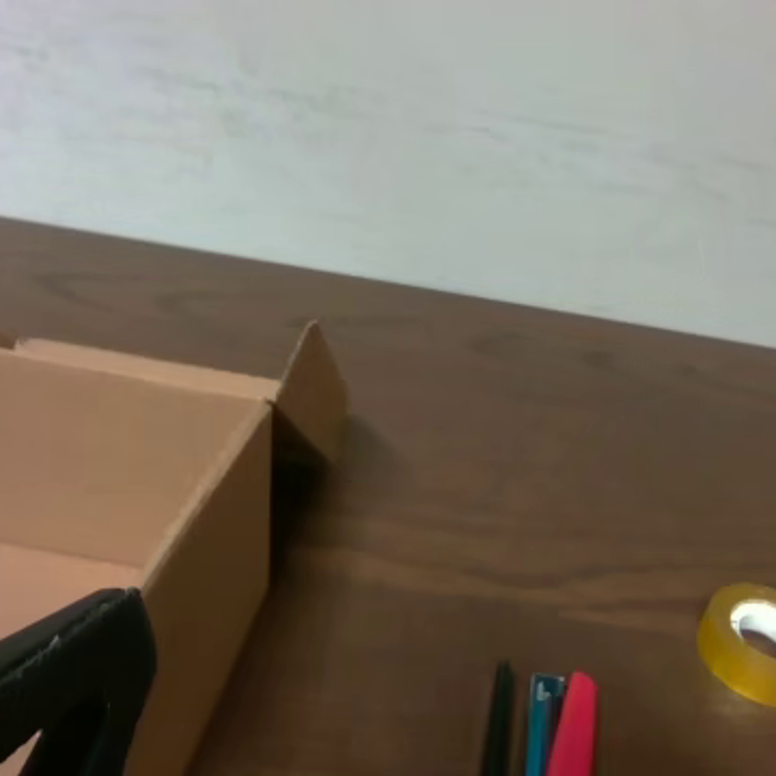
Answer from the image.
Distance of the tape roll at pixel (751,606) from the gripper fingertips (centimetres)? 27 centimetres
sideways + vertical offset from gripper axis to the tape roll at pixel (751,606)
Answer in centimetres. 12 centimetres to the right, then 16 centimetres down
